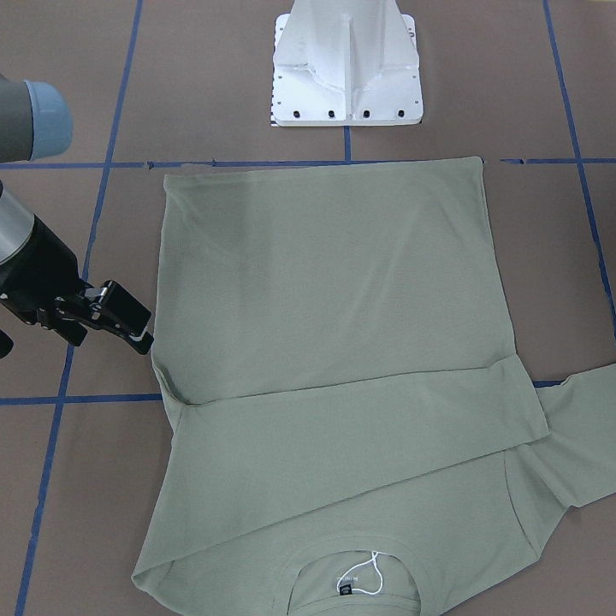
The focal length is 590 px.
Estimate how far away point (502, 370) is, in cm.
83.9
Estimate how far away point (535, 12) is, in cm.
118.2
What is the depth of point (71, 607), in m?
0.704
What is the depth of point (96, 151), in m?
0.987
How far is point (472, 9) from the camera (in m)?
1.171
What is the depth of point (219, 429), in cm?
79.5
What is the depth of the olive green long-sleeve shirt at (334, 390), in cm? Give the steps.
True size ≈ 49.1 cm
Opposite edges: (157, 390), (512, 390)
Size in the image = 512 - 157 = 355 px
Depth = focal length · true size / size in the image = 590 · 49.1 / 355 = 81.6 cm
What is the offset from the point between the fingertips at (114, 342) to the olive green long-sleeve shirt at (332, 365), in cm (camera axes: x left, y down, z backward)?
-22.0, 4.3, -19.4
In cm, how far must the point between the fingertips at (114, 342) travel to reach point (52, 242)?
15.3
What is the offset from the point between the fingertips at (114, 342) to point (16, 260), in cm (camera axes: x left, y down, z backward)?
0.8, -7.6, 15.6
